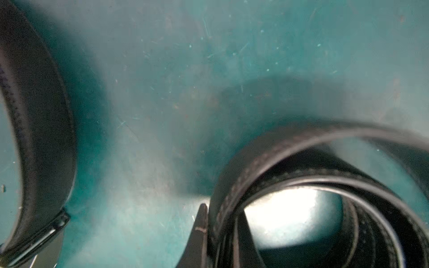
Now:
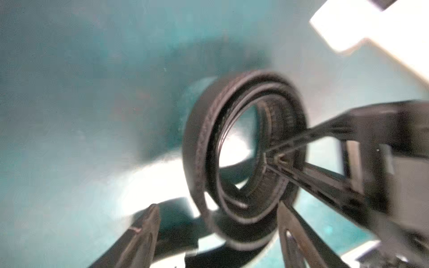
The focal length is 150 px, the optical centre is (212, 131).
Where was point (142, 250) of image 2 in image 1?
on the gripper
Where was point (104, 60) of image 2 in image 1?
[214, 141]
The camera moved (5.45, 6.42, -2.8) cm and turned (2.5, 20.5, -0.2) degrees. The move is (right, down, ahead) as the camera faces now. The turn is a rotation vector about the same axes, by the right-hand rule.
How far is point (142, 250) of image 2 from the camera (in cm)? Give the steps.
Match in image 1: it moves with the camera, so can't triangulate
Depth by eye ≈ 7.5 cm
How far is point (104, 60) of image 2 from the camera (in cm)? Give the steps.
Match in image 1: (214, 141)
Lens distortion: small, but non-square pixels can throw off triangulation
Depth by eye ≈ 12.2 cm
